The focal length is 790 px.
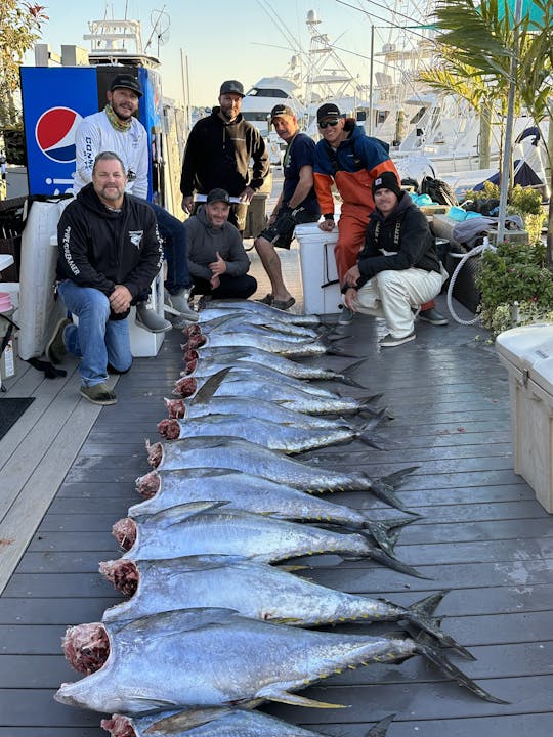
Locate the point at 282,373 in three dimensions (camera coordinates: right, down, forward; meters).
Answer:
(0.04, 0.03, 4.91)

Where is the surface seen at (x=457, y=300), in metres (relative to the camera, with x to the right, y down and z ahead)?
(1.74, -0.65, 7.59)

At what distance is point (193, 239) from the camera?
6.79 meters

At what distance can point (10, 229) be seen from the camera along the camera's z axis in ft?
26.3

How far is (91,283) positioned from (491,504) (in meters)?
2.84

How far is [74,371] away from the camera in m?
5.55

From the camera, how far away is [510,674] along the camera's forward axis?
2.40m

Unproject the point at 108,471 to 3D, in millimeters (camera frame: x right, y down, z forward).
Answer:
(-841, 514, 3949)

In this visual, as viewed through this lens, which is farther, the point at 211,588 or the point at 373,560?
the point at 373,560

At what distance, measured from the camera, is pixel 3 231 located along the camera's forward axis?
7.95 metres

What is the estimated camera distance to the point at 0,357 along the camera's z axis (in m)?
5.24

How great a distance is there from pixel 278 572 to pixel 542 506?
143cm

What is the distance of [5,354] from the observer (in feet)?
17.4

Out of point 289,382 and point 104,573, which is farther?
point 289,382

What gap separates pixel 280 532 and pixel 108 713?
0.87 metres

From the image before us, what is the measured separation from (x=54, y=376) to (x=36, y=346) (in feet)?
1.39

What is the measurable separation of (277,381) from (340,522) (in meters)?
1.54

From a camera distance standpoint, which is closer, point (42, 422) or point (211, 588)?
point (211, 588)

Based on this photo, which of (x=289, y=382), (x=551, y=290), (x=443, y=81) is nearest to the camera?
(x=289, y=382)

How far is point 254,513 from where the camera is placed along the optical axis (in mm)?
3016

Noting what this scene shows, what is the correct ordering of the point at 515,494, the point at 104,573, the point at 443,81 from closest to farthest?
the point at 104,573 → the point at 515,494 → the point at 443,81

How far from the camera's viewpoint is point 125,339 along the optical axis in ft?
17.8

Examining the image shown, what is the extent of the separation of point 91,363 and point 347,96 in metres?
51.8
